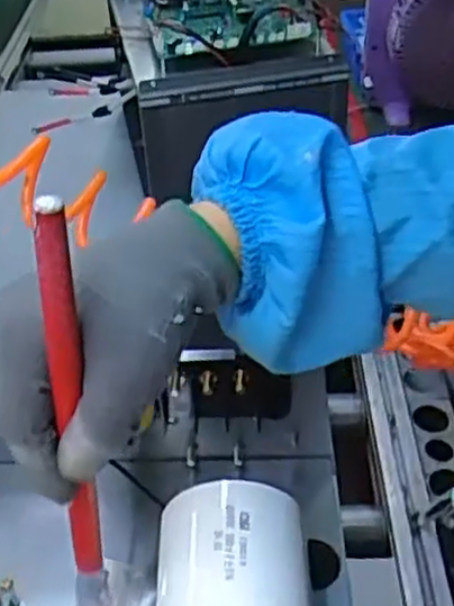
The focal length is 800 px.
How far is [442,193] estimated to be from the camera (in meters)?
0.349

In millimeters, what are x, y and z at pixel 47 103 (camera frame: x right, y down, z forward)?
(-267, -296, 1171)

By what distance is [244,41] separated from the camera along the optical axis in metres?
0.983

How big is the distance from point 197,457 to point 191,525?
0.117 m

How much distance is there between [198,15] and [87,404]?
846 mm

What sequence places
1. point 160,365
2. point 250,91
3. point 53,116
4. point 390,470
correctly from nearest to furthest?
point 160,365 → point 390,470 → point 250,91 → point 53,116

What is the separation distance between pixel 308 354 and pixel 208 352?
9.0 centimetres

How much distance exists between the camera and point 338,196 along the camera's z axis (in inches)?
13.81

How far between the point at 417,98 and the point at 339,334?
0.934 meters

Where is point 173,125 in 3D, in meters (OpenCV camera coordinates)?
(-0.065, -0.216, 0.960)

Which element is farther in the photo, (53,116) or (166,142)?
(53,116)

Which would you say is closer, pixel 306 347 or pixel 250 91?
pixel 306 347

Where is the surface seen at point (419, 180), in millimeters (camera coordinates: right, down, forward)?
(84, -54, 350)

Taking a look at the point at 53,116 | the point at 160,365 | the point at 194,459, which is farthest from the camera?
the point at 53,116

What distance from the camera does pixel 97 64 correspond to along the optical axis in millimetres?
1579

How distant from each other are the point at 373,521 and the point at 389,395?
13.8cm

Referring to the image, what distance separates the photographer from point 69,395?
0.325 meters

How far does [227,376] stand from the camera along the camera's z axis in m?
0.475

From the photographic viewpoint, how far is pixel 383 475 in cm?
80.8

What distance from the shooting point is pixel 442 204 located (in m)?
0.349

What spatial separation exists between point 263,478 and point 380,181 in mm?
246

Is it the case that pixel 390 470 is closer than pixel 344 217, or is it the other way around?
pixel 344 217

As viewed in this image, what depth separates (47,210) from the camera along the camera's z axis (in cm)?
26.8
